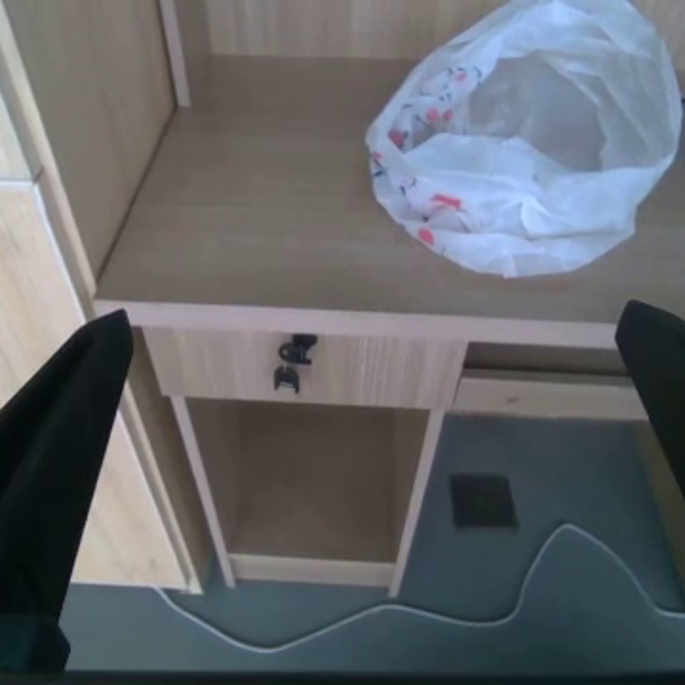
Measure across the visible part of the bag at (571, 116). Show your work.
True size ≈ 28.3 cm
Opposite edges: (406, 227), (667, 53)
Size in the image = √((667 - 406)² + (227 - 53)²) = 314 px
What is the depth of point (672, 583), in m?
1.030
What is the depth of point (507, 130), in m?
0.635
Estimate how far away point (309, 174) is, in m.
0.613
